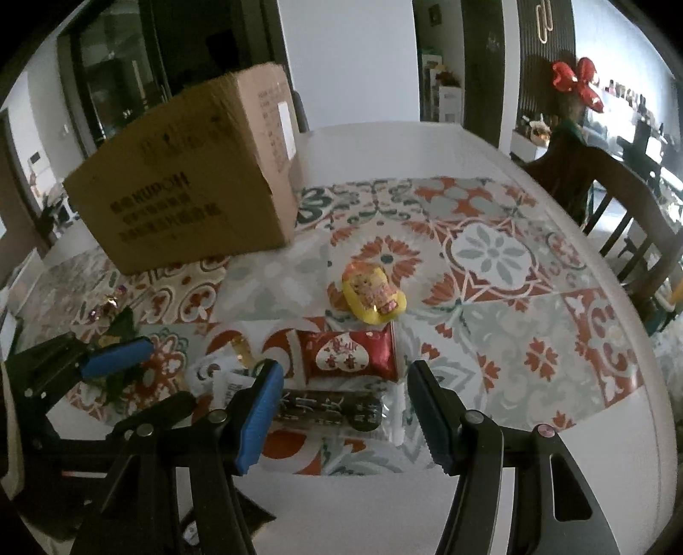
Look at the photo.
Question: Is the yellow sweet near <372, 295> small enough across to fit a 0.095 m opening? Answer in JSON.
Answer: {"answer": true}

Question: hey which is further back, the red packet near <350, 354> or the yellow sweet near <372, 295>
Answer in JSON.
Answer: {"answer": "yellow sweet"}

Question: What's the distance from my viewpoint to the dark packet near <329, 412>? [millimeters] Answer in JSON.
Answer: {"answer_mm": 116}

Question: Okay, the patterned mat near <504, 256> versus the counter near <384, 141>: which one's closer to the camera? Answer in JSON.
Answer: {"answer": "patterned mat"}

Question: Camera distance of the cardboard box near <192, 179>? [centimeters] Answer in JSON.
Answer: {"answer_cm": 15.8}

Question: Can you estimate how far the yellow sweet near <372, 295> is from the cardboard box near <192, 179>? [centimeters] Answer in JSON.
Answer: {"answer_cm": 15.4}

